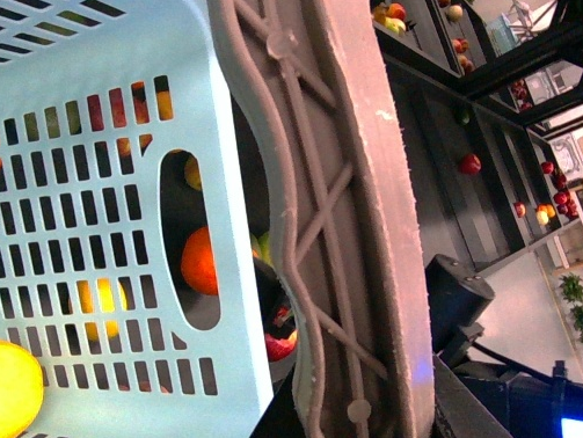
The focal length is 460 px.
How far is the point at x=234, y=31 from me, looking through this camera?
2.6 inches.

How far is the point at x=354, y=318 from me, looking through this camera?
2.6 inches.

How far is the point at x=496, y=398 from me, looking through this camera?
12.5 inches.

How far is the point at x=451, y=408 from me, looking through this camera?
2.8 inches.

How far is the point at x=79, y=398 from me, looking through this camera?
11.7 inches.

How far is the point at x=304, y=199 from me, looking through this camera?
2.6 inches.

